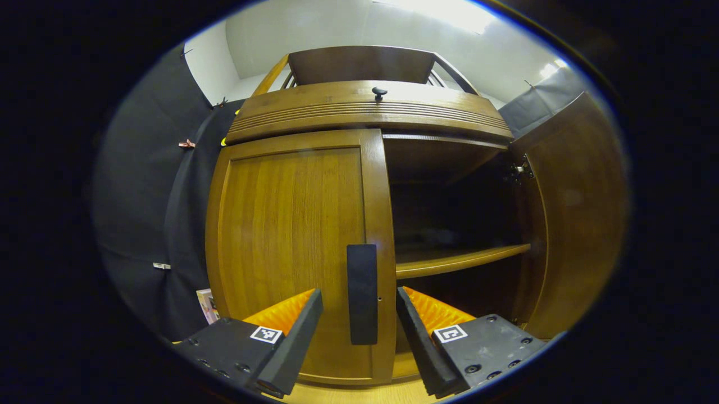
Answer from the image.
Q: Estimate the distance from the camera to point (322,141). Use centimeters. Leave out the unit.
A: 24
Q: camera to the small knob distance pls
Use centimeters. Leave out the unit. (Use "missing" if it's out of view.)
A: 25
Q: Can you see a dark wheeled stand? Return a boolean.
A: False
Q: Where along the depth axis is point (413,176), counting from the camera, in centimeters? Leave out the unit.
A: 50
